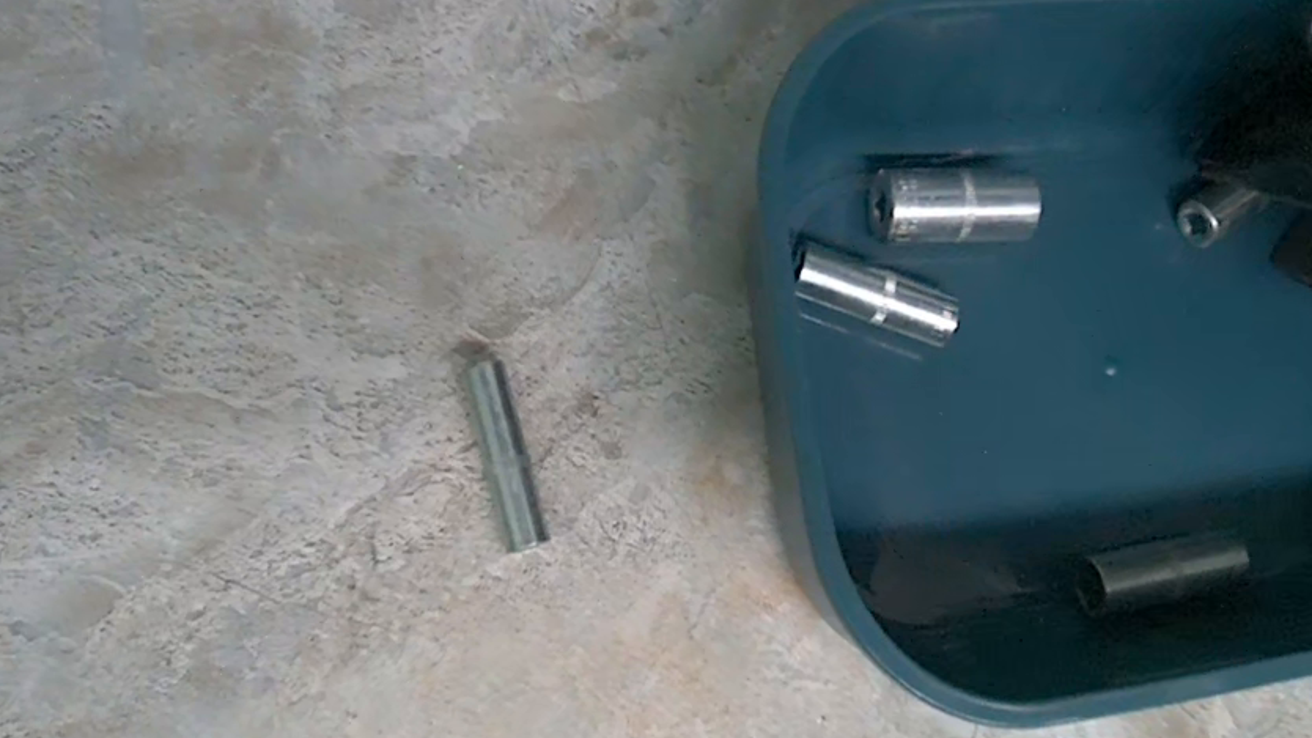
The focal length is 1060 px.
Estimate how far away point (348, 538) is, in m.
0.269
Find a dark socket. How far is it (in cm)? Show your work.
Location: (1164, 575)
Edges: (1076, 588), (1248, 555)
Span in the image = √((1248 - 1076)² + (588 - 555)²) = 175 px
True span ≈ 5.1 cm
Distance = focal length × true span / span in the image = 1060 × 5.1 / 175 = 30.9 cm
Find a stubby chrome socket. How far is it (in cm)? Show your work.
Location: (954, 200)
Edges: (870, 205), (1040, 205)
Span in the image = 1040 - 870 = 170 px
True span ≈ 5.0 cm
Distance = focal length × true span / span in the image = 1060 × 5.0 / 170 = 31.2 cm
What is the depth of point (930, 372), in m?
0.308
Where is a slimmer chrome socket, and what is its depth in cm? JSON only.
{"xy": [875, 296], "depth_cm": 29.6}
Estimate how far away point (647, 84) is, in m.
0.306
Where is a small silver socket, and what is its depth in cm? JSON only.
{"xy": [1207, 216], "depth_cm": 32.5}
